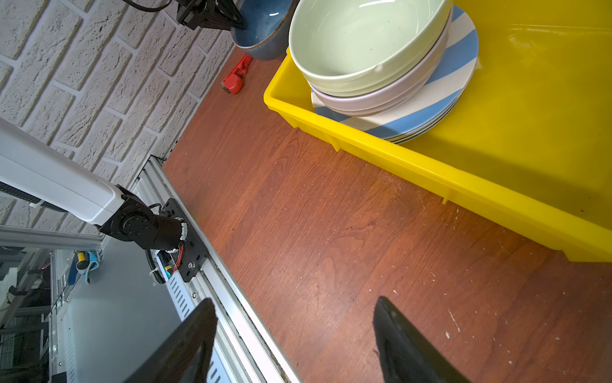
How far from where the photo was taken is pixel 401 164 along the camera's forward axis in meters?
0.203

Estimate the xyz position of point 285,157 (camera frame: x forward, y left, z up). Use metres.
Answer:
(0.396, 0.016, 0.050)

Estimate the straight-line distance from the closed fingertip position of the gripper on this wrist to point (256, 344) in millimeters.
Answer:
289

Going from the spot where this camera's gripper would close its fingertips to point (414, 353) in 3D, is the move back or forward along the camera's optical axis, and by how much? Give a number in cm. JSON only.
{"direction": "back", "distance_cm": 3.1}

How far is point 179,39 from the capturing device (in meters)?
0.577

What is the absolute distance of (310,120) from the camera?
265 millimetres

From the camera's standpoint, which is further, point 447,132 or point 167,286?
point 167,286

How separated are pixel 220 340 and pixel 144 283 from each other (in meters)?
0.264

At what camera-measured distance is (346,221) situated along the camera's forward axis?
1.003 feet

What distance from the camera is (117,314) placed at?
51.1cm

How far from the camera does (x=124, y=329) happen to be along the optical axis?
48.1 cm

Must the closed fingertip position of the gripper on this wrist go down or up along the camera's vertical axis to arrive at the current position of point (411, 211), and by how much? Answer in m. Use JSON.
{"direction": "up", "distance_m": 0.021}

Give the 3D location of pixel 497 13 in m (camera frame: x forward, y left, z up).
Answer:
(0.264, -0.251, 0.199)

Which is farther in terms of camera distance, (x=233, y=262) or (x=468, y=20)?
(x=233, y=262)

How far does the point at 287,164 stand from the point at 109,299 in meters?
0.575

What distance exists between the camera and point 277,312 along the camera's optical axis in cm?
31.9

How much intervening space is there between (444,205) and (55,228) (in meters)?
0.915

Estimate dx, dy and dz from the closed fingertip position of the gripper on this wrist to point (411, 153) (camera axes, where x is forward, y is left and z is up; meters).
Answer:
(0.099, -0.107, 0.078)

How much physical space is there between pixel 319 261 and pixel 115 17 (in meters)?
0.651

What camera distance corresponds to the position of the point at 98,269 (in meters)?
0.619

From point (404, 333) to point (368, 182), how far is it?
250mm

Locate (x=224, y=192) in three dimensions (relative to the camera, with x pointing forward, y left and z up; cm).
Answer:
(45.2, 14.5, -1.2)

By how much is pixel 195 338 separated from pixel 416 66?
0.243 meters

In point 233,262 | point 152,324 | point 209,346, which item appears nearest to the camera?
point 209,346

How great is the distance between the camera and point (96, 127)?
54.5 cm

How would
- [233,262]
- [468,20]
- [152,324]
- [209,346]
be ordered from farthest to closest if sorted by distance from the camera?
1. [152,324]
2. [233,262]
3. [468,20]
4. [209,346]
